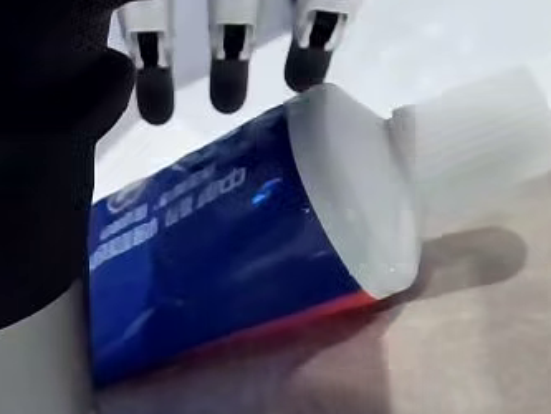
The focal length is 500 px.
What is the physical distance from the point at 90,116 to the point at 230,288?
0.055 m

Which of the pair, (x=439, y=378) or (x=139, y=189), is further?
(x=139, y=189)

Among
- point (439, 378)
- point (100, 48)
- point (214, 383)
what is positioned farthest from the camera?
point (214, 383)

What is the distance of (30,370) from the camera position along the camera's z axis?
0.210 ft

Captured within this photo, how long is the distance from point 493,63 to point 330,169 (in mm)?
318

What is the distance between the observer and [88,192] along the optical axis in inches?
2.40

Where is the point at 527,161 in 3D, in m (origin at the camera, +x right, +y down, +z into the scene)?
(0.048, -0.009, 0.102)

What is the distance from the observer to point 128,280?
107mm

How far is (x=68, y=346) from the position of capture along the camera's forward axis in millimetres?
66

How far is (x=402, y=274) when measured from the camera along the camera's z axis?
0.097m

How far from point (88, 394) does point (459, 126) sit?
0.085 m

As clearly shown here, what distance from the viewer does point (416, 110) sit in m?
0.117

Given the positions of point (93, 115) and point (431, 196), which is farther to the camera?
point (431, 196)

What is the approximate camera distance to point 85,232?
6.3 centimetres

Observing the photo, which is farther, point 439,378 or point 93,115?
point 439,378

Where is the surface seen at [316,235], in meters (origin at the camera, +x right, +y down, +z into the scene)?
(0.007, 0.005, 0.094)

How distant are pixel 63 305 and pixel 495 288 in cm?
6.9

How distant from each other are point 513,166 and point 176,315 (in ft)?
0.241

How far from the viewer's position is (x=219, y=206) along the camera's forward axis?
0.103 metres

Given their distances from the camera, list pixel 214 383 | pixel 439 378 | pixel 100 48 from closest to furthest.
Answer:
1. pixel 100 48
2. pixel 439 378
3. pixel 214 383

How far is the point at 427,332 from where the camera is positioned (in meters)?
0.092

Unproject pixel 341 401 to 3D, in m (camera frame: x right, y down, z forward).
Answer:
(0.010, 0.030, 0.085)
